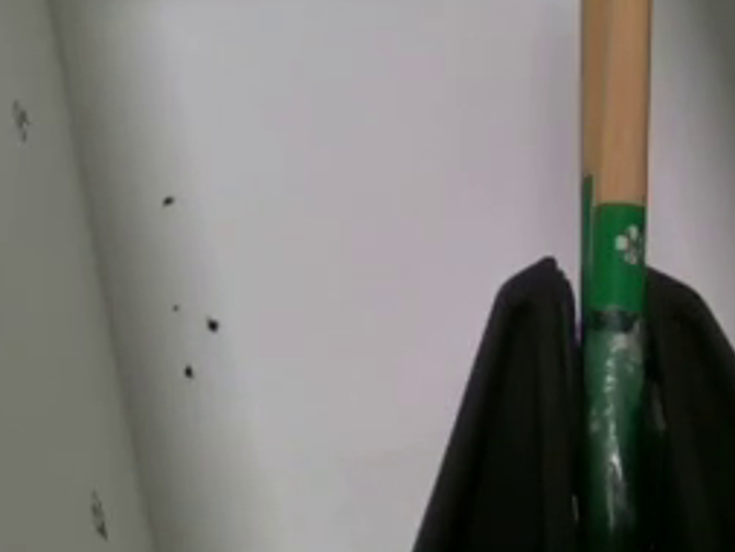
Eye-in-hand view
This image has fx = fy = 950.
> is the camera less than 0.68 m away from point x=146, y=422
Yep.
> What's the range from the camera to point x=59, y=538 in m?
0.193 m.
> Could you estimate how far point x=149, y=187 is from the camera in m?
0.303 m.
> How much distance lies between point x=1, y=242 and point x=146, y=422, point to point in m?
0.094 m.
> which is nearer, point x=53, y=448 or point x=416, y=164
Point x=53, y=448.
> Which sits closer to the camera, point x=1, y=242 or point x=129, y=175, in this frame?
Point x=1, y=242.
> How much distance lies between point x=53, y=448 and point x=149, y=187, point to point in m?
0.115 m.
